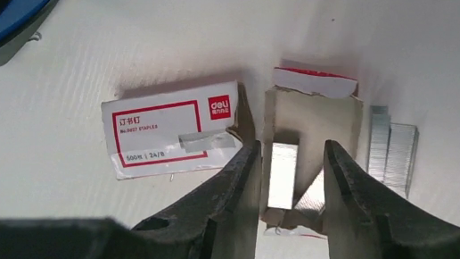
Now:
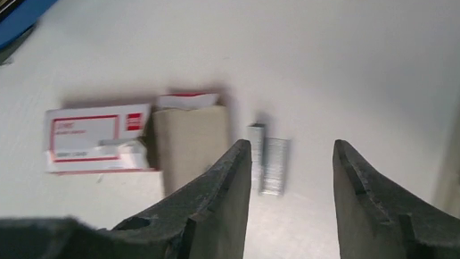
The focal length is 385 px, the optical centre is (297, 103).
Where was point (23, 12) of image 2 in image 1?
out of view
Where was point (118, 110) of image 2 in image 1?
[195, 94]
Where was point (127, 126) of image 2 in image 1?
[211, 114]
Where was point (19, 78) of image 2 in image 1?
[54, 57]
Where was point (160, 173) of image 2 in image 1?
hidden
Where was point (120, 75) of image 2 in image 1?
[189, 46]
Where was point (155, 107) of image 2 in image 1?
[243, 86]
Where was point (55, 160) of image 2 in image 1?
[126, 164]
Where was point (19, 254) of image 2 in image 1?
on the gripper
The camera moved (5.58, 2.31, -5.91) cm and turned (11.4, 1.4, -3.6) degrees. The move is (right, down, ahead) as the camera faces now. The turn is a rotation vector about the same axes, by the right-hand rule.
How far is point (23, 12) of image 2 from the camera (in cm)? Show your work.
Match in image 1: out of view, so can't triangulate
Depth ≈ 21.6 cm
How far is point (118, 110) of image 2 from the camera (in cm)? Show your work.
Match in image 1: (195, 94)
Lens distortion: small
Corrected for the turn = (195, 94) rotated by (-11.4, -1.4, 3.6) degrees = (182, 165)
Shift in x = 182 - 118 = 64 px
Pixels from centre = 182 - 297 = -115 px
Depth = (focal length * move right - pixels from centre * move ahead) / shift = (385 * 5.58 - (-115) * (-5.91)) / 64 = (2148.3 - 679.65) / 64 = 1468.65 / 64 = 22.9 cm
